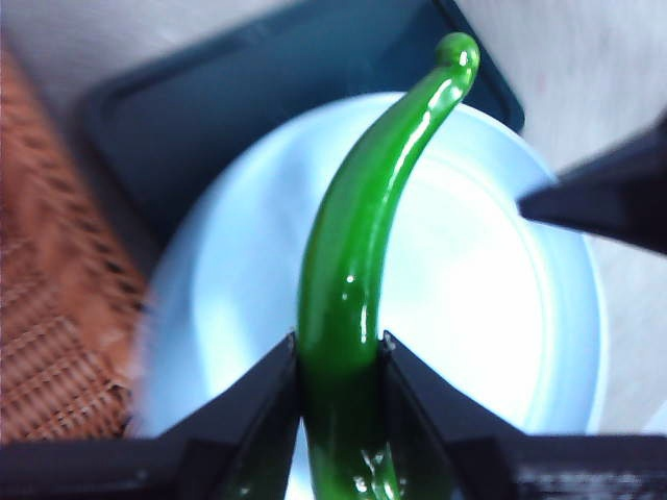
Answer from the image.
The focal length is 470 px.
- Guess how far the pale plate @ x=500, y=302 is from the lens.
- 9.6 inches.
- The point at x=175, y=424 and the pepper @ x=361, y=234: which is further from the camera?
- The pepper @ x=361, y=234.
- In three-dimensional space, how far apart are the dark tray @ x=207, y=116 and the point at x=175, y=424?
- 9.7 inches.
- If I'm looking through this camera, how far away is the point at x=468, y=197?
- 9.5 inches.
- Could you figure out which of the point at x=347, y=92 and the point at x=459, y=174 is farther away?
- The point at x=347, y=92.
- Find the distance between the dark tray @ x=207, y=116 and the camera.
- 11.6 inches.
- distance camera the point at x=70, y=229
- 8.6 inches.
- What's the depth of the point at x=291, y=197 in this frame?
- 9.4 inches.
